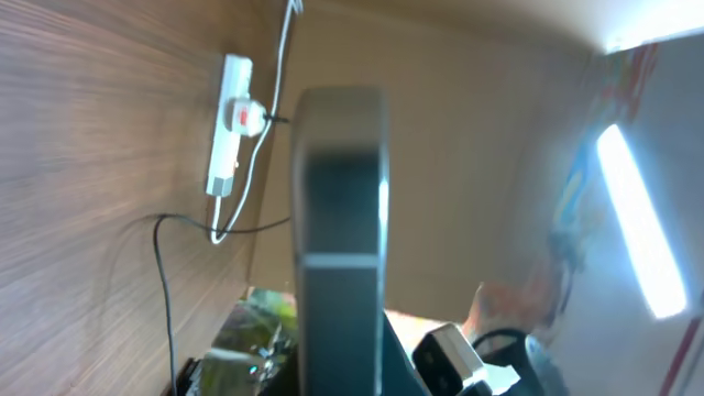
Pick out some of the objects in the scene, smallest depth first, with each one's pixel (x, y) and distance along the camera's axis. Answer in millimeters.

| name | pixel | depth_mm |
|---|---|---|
| white power plug | [248, 119] | 486 |
| white power strip | [238, 72] | 487 |

